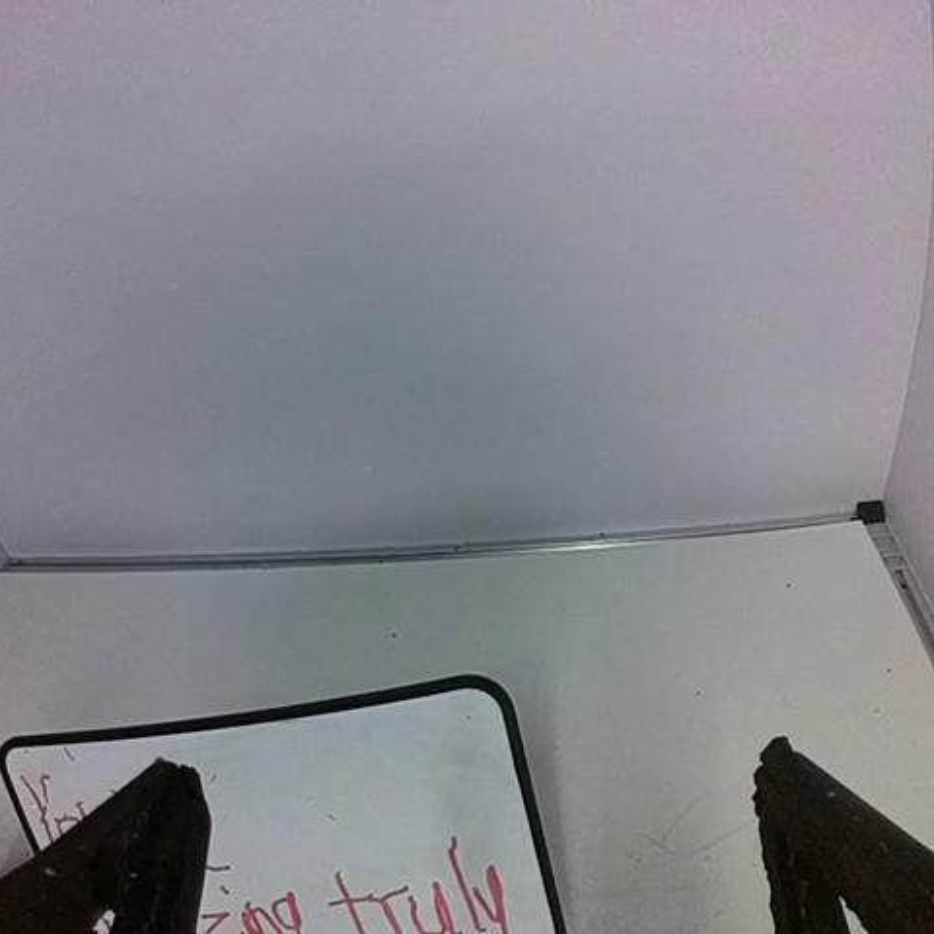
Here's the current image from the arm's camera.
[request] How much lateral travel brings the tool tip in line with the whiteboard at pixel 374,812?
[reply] Just about 50 millimetres to the left.
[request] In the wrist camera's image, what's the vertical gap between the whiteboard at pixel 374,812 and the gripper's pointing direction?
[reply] 191 millimetres down.
